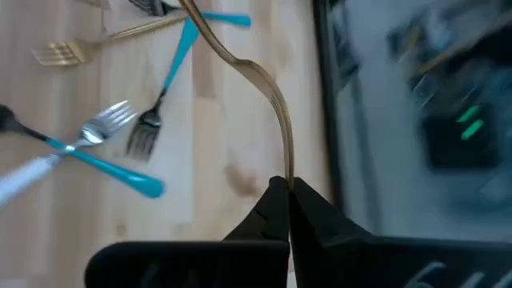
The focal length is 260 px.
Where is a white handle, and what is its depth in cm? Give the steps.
Position in the image: (30, 172)
Edge pixels: (18, 167), (30, 183)
Span in pixels = √((30 − 18)² + (183 − 167)²) = 20 px
Actual span ≈ 1.6 cm
Depth = focal length × actual span ÷ span in pixels = 260 × 1.6 ÷ 20 = 20.8 cm
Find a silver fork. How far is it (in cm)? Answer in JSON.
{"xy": [106, 124], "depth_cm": 26.1}
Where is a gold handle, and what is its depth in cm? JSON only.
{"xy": [178, 16], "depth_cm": 32.5}
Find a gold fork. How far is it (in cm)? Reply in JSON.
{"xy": [72, 52], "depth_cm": 25.5}
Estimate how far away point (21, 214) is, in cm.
21.6
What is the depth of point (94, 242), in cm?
24.1
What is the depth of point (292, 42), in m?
0.43
